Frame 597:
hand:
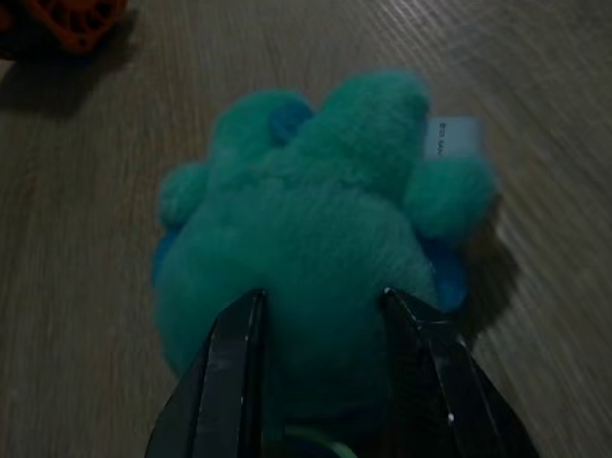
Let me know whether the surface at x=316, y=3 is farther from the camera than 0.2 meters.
yes
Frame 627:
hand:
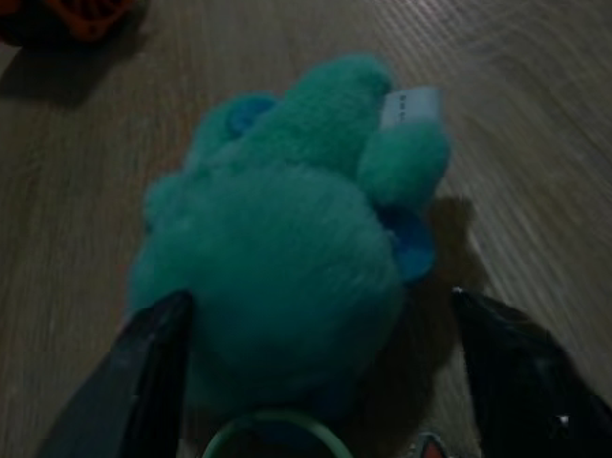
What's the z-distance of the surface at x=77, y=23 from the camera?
~0.312 meters
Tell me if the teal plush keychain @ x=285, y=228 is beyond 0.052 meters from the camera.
yes
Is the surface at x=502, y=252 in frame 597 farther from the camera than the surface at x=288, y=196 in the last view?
yes
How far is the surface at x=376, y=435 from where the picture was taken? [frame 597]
~0.125 meters
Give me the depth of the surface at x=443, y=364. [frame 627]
~0.130 meters
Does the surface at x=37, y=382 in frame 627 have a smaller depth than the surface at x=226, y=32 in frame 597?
yes
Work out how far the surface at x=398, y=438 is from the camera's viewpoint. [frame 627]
~0.122 meters
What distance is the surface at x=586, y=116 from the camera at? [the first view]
~0.174 meters
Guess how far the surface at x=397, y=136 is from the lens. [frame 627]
~0.129 meters
